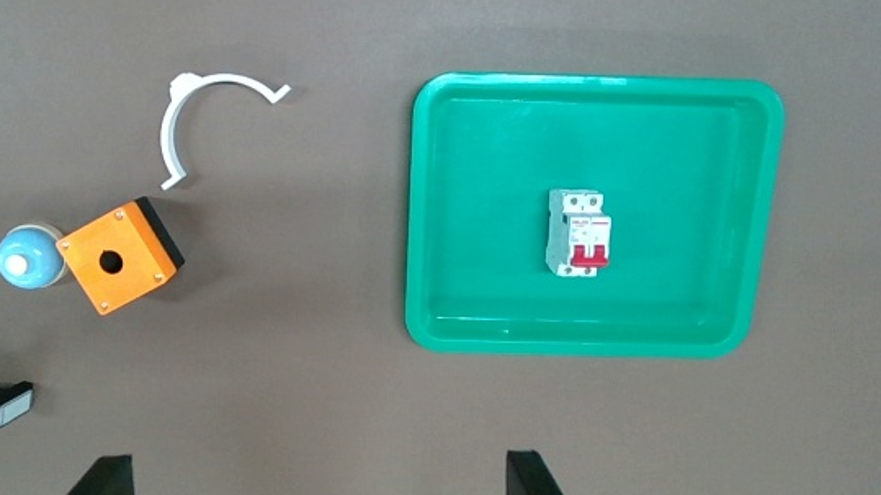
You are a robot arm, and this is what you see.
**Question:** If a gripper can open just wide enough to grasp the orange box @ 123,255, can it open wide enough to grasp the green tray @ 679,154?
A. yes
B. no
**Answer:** B

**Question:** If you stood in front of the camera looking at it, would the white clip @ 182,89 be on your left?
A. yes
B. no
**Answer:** B

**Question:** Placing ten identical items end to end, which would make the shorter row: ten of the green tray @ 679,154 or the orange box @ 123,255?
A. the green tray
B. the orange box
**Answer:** B

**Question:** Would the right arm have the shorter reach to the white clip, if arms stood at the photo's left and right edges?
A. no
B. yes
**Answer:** A

